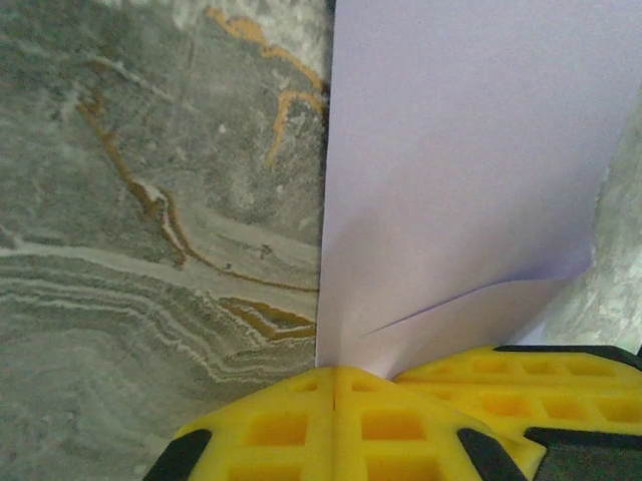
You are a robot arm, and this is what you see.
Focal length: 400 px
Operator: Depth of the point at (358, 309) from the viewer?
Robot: 8.7 cm
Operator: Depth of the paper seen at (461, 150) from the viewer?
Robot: 8.1 cm
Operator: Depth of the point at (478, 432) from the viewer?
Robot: 6.1 cm
